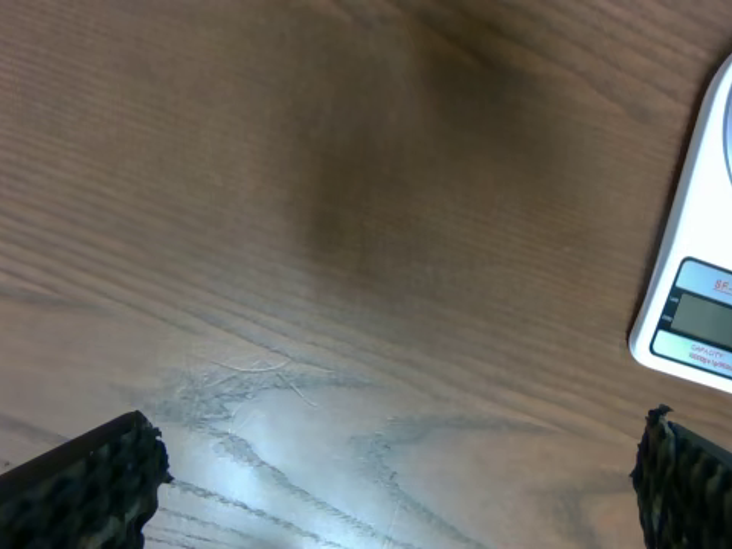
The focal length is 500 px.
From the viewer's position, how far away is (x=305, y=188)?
26.0 cm

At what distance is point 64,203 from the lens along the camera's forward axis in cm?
25.6

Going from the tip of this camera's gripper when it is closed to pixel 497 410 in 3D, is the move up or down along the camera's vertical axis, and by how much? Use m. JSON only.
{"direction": "down", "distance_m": 0.040}

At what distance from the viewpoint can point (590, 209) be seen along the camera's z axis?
0.266 m

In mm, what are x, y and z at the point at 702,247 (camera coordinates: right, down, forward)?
(176, -14, 245)

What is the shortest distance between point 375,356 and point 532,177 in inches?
5.06

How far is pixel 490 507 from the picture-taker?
0.858ft

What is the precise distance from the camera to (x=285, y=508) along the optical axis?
0.845 feet

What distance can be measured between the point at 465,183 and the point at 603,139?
8.3 centimetres

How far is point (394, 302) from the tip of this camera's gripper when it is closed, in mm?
167

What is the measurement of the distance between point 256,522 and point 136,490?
18.7cm

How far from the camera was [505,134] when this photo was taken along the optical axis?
0.867 ft

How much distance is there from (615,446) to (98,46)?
34.4cm

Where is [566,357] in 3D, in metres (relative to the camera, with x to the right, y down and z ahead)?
(0.110, 0.046, 0.264)

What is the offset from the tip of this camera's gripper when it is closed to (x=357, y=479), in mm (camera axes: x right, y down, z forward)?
(-10, 73, 164)

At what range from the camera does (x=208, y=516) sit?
256 mm

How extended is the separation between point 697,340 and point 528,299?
0.302 feet

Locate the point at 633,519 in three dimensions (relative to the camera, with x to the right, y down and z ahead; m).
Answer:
(0.150, 0.137, 0.264)

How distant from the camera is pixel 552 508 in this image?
0.263 metres

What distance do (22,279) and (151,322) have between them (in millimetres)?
65

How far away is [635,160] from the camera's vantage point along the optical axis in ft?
0.875

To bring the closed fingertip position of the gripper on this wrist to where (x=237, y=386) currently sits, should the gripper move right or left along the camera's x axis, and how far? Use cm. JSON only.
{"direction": "left", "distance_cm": 7.1}
